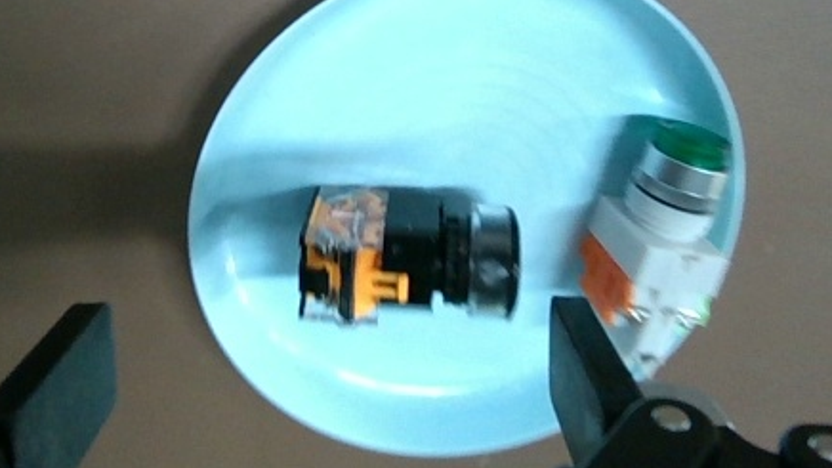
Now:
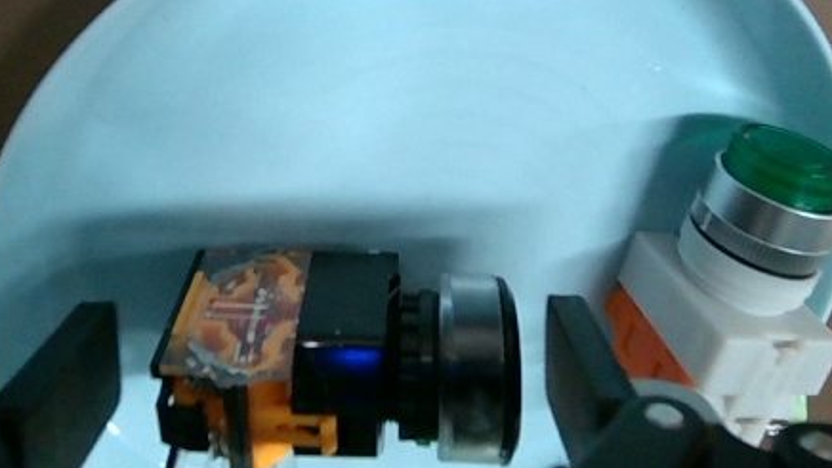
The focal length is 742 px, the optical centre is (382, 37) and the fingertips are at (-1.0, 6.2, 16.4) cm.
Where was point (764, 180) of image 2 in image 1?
[678, 151]
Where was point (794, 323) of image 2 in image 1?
[697, 245]
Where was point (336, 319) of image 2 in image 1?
[409, 221]
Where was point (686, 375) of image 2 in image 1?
[627, 278]
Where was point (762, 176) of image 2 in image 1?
[676, 149]
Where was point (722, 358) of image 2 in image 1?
[648, 260]
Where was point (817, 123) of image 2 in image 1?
[712, 120]
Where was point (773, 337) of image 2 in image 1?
[682, 251]
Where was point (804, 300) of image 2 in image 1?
[704, 232]
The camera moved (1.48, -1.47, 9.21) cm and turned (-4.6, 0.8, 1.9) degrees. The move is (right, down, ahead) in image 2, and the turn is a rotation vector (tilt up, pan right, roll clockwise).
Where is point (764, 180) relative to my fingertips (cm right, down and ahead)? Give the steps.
Same point in image 1: (678, 151)
Lens distortion: small
Corrected for the turn = (678, 151) rotated by (4.6, -0.8, -1.9) degrees = (666, 81)
Shift in y = 81 − 180 = -99 px
Pixels from centre = 81 − 37 = 44 px
Depth = (focal length × move down − pixels from centre × move ahead) ÷ shift = (742 × (-1.47) − 44 × 9.21) ÷ (-99) = (-1090.74 − 405.24) ÷ (-99) = -1495.98 ÷ (-99) = 15.1 cm
Right of the camera = (x − centre x) × depth ÷ focal length = (764 − 382) × 15.1 ÷ 742 = 7.8 cm
Down from the camera = (y − centre y) × depth ÷ focal length = (180 − 37) × 15.1 ÷ 742 = 2.9 cm
From the fingertips = (right, down, depth) − fingertips = (7.8, 2.9, 15.1) − (-1.0, 6.2, 16.4) = (8.8, -3.3, -1.3) cm
Between the fingers? no
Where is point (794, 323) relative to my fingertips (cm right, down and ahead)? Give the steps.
Same point in image 1: (697, 245)
Lens distortion: small
Corrected for the turn = (697, 245) rotated by (4.6, -0.8, -1.9) degrees = (685, 171)
Shift in y = 171 − 323 = -152 px
Pixels from centre = 171 − 37 = 134 px
Depth = (focal length × move down − pixels from centre × move ahead) ÷ shift = (742 × (-1.47) − 134 × 9.21) ÷ (-152) = (-1090.74 − 1234.14) ÷ (-152) = -2324.88 ÷ (-152) = 15.3 cm
Right of the camera = (x − centre x) × depth ÷ focal length = (794 − 382) × 15.3 ÷ 742 = 8.5 cm
Down from the camera = (y − centre y) × depth ÷ focal length = (323 − 37) × 15.3 ÷ 742 = 5.9 cm
From the fingertips = (right, down, depth) − fingertips = (8.5, 5.9, 15.3) − (-1.0, 6.2, 16.4) = (9.5, -0.3, -1.1) cm
Between the fingers? no
